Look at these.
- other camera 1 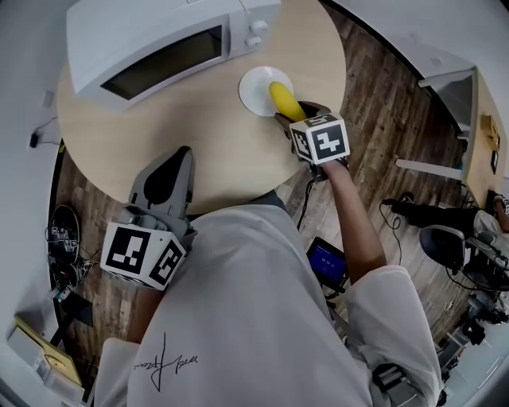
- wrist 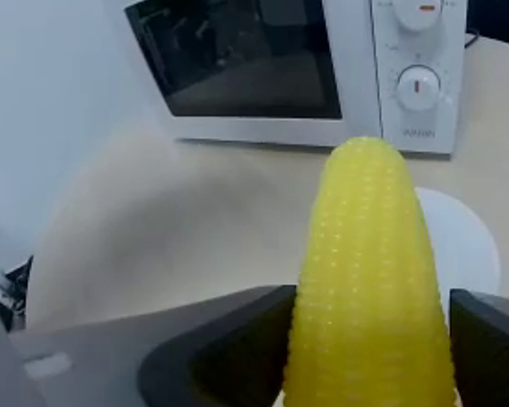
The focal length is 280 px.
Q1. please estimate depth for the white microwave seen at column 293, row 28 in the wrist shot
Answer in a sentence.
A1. The camera depth at the white microwave seen at column 293, row 28 in the wrist shot is 23.7cm.

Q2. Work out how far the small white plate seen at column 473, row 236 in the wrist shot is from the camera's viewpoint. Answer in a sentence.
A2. Seen from the camera, the small white plate seen at column 473, row 236 in the wrist shot lies at a depth of 18.6cm.

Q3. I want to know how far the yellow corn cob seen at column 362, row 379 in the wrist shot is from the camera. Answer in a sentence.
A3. From where the picture was taken, the yellow corn cob seen at column 362, row 379 in the wrist shot is about 6.7cm away.

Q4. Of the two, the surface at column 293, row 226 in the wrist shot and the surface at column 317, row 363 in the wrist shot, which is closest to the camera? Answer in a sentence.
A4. Out of the surface at column 293, row 226 in the wrist shot and the surface at column 317, row 363 in the wrist shot, closest to the camera is the surface at column 317, row 363 in the wrist shot.

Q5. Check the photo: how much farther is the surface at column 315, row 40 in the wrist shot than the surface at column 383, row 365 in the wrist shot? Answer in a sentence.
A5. The extra depth of the surface at column 315, row 40 in the wrist shot over the surface at column 383, row 365 in the wrist shot is 16.7cm.

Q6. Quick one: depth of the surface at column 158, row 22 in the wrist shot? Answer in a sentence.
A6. The surface at column 158, row 22 in the wrist shot has a depth from the camera of 31.7cm.

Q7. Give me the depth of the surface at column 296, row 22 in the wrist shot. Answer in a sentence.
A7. The depth of the surface at column 296, row 22 in the wrist shot is 23.1cm.

